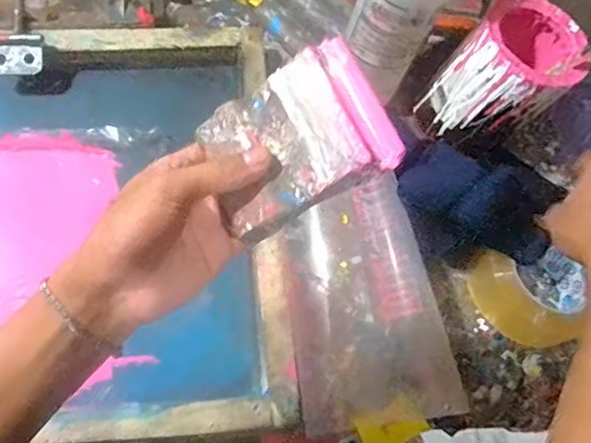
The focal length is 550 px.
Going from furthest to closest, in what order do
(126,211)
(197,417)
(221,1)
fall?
(221,1) → (197,417) → (126,211)

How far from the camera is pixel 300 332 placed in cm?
51.2

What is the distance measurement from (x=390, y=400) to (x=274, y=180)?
33.6 centimetres

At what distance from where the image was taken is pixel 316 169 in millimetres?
289

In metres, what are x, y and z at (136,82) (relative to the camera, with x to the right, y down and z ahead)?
(-0.197, -0.169, 0.666)

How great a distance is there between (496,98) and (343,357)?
303 mm

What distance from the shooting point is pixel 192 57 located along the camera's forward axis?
0.67 meters

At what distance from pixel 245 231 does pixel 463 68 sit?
1.317ft

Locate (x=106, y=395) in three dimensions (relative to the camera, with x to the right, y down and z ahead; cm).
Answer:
(-18.0, 16.5, 49.0)

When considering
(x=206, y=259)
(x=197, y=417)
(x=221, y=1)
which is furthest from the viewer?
(x=221, y=1)

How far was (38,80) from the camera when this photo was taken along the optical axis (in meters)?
0.63

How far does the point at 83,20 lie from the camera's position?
2.158ft

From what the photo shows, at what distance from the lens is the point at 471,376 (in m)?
0.58

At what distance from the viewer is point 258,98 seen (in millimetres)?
310

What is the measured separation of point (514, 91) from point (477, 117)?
0.05 meters

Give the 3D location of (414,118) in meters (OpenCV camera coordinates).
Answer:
(0.137, -0.121, 0.703)

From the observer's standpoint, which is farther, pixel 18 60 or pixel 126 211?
pixel 18 60

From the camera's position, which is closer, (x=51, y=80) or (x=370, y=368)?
(x=370, y=368)

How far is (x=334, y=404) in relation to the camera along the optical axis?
20.92 inches

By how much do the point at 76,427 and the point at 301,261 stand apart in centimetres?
25.4

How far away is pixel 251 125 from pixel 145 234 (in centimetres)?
8.6

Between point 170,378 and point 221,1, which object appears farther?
point 221,1

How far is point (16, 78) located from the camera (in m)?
0.61
